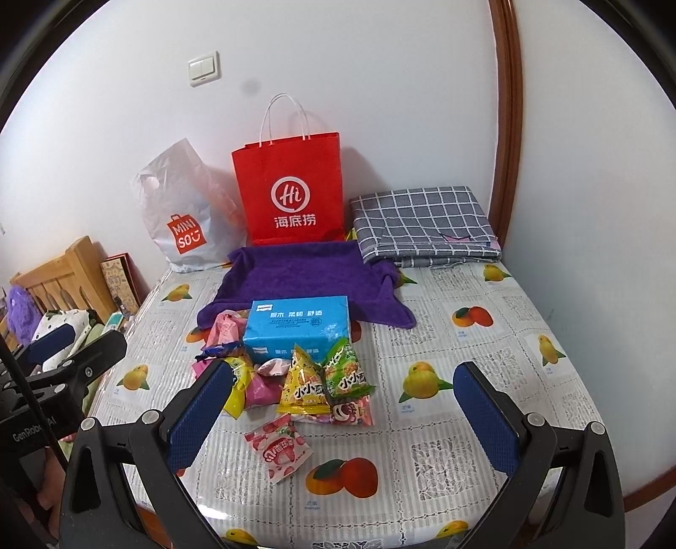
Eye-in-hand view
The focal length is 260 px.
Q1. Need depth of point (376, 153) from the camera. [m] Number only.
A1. 0.607

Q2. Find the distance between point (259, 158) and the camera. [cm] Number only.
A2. 47.5

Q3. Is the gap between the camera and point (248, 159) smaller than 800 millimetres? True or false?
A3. True.

